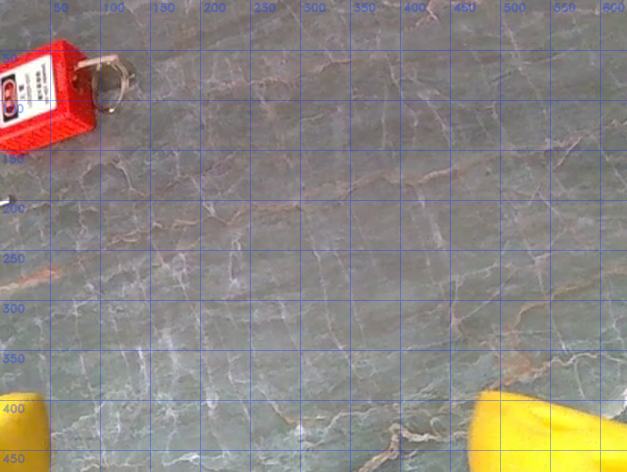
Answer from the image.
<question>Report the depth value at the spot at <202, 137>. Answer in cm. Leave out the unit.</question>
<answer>24.6</answer>
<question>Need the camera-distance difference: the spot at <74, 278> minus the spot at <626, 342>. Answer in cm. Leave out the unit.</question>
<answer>4.6</answer>
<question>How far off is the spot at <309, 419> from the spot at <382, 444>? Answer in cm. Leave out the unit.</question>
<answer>2.6</answer>
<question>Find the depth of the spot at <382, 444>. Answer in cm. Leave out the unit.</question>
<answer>21.1</answer>
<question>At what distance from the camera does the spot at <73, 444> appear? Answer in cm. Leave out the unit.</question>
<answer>23.5</answer>
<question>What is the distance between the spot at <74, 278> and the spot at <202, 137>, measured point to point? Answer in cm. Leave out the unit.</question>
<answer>8.2</answer>
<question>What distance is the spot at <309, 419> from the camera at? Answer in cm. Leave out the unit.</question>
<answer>21.8</answer>
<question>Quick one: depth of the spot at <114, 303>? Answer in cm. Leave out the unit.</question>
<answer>24.2</answer>
